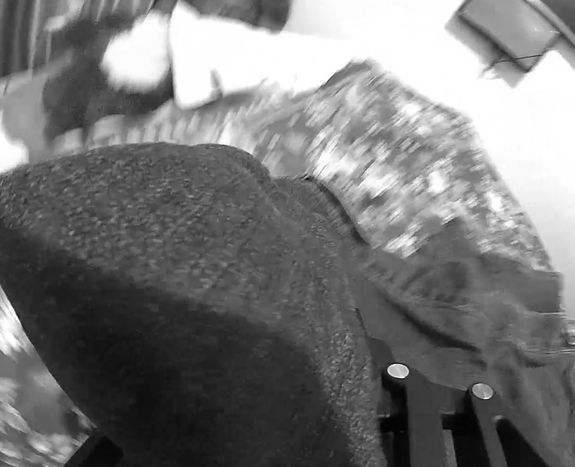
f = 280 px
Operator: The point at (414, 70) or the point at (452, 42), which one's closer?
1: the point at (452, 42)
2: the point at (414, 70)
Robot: 1: the point at (452, 42)
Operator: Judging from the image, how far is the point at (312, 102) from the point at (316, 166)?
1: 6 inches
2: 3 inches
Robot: 1: 6 inches
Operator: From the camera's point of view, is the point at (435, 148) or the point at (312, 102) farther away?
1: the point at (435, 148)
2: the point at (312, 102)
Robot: 1: the point at (435, 148)
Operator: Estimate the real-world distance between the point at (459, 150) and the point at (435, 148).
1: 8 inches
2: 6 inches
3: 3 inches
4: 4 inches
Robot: 3: 3 inches
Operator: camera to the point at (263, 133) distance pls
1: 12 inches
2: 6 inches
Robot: 1: 12 inches
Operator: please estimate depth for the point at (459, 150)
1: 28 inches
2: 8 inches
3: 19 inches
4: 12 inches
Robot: 3: 19 inches
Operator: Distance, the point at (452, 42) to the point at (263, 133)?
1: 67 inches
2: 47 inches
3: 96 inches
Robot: 2: 47 inches
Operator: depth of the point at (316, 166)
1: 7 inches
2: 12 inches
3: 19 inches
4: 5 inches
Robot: 2: 12 inches
